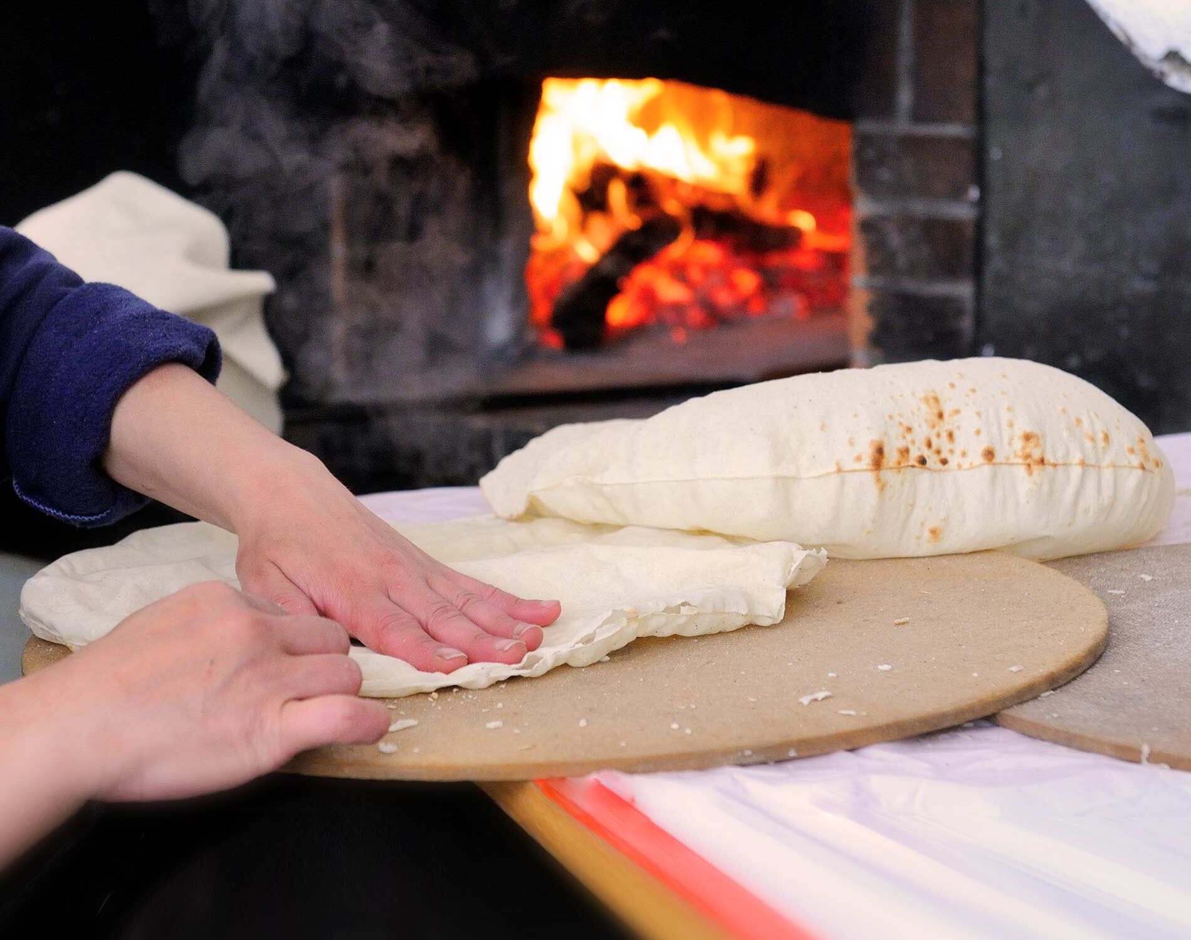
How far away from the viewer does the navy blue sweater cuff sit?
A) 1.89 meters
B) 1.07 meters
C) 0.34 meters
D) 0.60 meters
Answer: B
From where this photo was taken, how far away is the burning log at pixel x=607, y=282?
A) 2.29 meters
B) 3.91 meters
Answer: A
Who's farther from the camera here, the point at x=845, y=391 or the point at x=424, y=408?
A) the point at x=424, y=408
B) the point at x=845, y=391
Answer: A
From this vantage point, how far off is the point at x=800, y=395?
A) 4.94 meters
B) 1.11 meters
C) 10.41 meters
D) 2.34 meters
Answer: B
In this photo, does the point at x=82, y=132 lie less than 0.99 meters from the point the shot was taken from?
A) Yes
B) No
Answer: B
